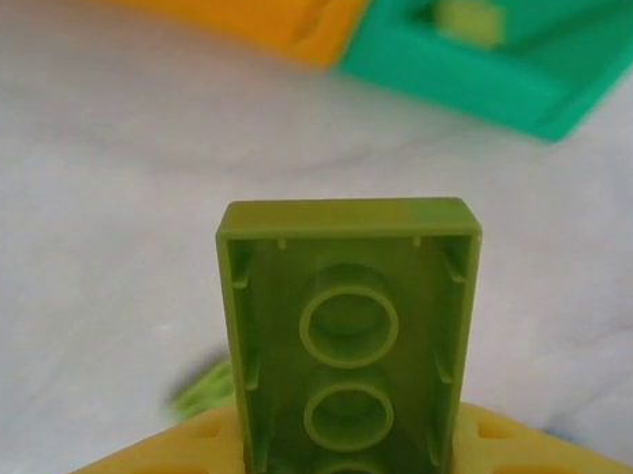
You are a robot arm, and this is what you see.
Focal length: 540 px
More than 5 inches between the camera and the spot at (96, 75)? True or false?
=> true
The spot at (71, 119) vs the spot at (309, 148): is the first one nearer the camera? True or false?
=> true
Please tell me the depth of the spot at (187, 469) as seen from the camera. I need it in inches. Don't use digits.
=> three inches
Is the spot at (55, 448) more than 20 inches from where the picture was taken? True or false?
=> false
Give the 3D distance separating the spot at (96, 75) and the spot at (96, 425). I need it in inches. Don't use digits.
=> five inches
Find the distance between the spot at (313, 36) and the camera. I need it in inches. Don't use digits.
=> eight inches
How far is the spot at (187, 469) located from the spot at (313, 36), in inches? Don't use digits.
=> seven inches
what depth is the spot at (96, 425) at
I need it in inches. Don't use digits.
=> eight inches
